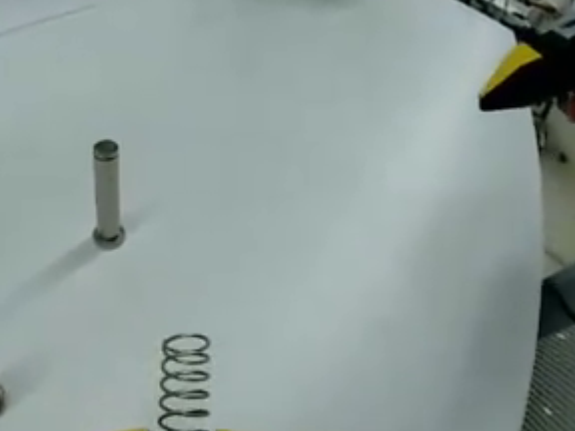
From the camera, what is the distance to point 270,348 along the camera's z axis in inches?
7.40

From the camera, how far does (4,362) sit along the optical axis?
0.141 meters

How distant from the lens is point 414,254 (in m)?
0.264

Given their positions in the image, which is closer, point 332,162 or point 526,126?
point 332,162

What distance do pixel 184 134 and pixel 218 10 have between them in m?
0.326

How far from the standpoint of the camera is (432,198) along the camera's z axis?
1.041ft

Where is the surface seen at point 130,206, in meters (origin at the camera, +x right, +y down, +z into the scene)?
(-0.088, -0.006, 0.226)

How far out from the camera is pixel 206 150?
282 millimetres

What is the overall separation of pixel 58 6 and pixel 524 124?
0.661 metres

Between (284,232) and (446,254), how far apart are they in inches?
4.59

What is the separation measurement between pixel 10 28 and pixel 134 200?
0.334 meters

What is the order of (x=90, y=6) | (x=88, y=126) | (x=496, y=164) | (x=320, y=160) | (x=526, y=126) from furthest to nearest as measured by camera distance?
(x=526, y=126) → (x=90, y=6) → (x=496, y=164) → (x=320, y=160) → (x=88, y=126)

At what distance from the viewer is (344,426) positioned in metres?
0.170

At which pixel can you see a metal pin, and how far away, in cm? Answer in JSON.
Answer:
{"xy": [104, 192], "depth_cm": 18.0}

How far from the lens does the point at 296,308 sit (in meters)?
0.209

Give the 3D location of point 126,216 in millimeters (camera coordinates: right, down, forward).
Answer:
(-88, 0, 219)

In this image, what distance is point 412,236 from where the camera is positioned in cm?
27.6

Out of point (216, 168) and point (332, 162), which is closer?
point (216, 168)
